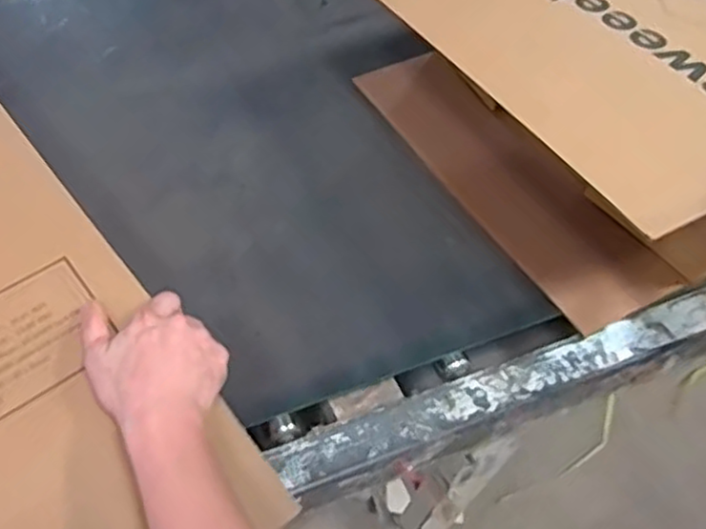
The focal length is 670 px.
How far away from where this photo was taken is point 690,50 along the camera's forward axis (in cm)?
81.3

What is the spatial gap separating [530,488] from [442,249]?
2.790 ft

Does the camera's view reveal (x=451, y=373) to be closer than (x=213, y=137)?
Yes

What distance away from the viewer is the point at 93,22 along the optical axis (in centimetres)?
98.8

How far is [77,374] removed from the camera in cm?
49.8

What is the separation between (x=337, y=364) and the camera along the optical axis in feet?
2.36

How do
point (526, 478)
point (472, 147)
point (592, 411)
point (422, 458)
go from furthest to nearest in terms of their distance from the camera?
point (592, 411)
point (526, 478)
point (472, 147)
point (422, 458)

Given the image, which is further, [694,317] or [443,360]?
[694,317]

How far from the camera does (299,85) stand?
0.94m

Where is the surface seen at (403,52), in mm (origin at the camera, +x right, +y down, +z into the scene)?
(73, -321, 1021)

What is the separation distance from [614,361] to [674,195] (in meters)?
0.19

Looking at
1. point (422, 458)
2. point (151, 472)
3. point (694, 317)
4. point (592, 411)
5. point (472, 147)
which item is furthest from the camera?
point (592, 411)

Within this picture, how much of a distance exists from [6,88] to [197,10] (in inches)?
13.24

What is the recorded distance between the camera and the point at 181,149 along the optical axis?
0.86 metres

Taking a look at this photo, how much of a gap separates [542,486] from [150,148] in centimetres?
108.5

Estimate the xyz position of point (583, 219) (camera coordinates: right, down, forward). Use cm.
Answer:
(27.5, -5.7, 87.5)

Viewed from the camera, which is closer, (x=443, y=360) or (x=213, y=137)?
(x=443, y=360)

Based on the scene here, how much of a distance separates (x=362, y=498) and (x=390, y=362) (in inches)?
32.22

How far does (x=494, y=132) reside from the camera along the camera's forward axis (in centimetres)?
93.5

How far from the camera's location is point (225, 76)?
0.95 metres

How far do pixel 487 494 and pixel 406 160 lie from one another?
2.905 ft

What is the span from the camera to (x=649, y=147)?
73.6 cm

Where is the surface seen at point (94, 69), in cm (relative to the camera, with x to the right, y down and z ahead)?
(-37.6, -28.6, 92.3)
